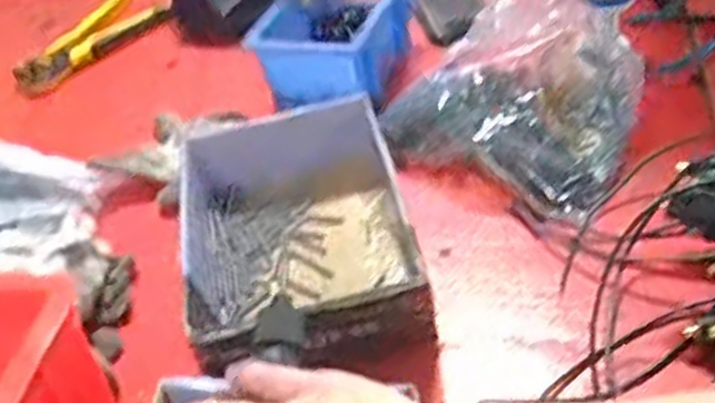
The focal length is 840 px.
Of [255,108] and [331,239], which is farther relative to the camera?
[255,108]

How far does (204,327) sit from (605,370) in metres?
0.291

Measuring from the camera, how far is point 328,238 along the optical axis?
71.3cm

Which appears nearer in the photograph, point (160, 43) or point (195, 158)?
point (195, 158)

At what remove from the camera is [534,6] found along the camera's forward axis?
797mm

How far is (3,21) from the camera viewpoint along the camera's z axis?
1.124 metres

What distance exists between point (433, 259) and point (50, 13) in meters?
0.704

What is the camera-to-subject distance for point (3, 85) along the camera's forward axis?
100.6 cm

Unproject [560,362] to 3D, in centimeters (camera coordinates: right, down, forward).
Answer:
(14.7, 11.6, 58.6)

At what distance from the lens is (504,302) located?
63.4 cm

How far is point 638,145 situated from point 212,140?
0.413 metres

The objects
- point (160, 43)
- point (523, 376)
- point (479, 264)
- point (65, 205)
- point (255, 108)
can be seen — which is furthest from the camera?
point (160, 43)

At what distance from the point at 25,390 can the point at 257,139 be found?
35.5cm

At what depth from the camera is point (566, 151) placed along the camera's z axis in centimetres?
71.5

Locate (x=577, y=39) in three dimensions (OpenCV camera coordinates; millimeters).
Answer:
(206, -151, 776)

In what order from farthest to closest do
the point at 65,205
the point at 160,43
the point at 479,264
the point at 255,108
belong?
the point at 160,43 → the point at 255,108 → the point at 65,205 → the point at 479,264

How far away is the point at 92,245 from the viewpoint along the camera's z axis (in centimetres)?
71.6

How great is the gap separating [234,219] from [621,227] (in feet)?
1.082

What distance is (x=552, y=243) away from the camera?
0.677 meters

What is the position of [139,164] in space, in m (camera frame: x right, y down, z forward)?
(-0.200, -0.033, 0.815)

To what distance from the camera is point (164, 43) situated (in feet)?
3.317

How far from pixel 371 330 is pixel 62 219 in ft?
1.022

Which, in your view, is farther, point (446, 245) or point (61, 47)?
point (61, 47)
